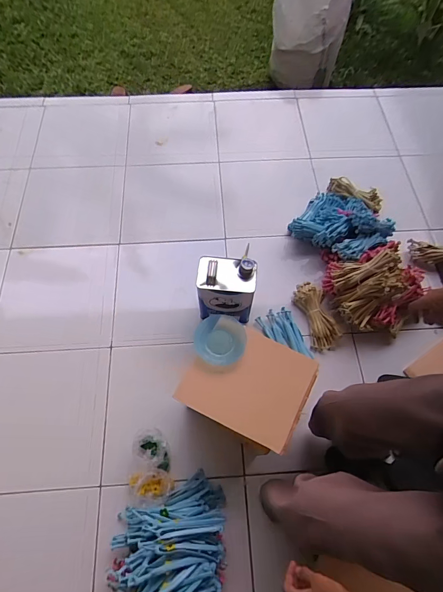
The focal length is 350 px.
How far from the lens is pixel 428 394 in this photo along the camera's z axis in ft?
1.826

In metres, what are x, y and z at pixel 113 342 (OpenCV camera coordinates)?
(-0.344, 0.147, 1.102)

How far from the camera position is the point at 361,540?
1.647ft

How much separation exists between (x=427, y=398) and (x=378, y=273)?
53.2cm

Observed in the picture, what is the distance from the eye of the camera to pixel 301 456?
0.958m

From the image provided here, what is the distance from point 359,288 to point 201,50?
1.812m

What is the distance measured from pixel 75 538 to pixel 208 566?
1.190ft

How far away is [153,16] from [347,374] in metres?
2.429

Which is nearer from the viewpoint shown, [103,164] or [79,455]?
[79,455]

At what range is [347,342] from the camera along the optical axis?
1.082m

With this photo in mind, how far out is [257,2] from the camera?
2.261m

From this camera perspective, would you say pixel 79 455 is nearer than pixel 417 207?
Yes

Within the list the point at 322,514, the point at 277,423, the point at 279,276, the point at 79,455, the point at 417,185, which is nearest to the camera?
the point at 322,514

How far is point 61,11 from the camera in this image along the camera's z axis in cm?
212.1

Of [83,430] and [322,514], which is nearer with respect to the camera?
[322,514]

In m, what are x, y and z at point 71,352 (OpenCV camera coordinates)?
(-0.470, 0.178, 1.086)

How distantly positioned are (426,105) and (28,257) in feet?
6.050

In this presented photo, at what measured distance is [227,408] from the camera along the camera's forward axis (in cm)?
78.8

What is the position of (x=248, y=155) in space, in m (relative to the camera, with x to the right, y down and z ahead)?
(0.107, -0.559, 1.384)

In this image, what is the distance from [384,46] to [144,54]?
4.380ft

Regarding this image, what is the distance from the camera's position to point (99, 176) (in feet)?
4.682

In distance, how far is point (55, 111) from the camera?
151.8cm

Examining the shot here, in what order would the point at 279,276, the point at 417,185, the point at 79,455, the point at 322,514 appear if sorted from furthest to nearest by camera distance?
the point at 417,185, the point at 279,276, the point at 79,455, the point at 322,514
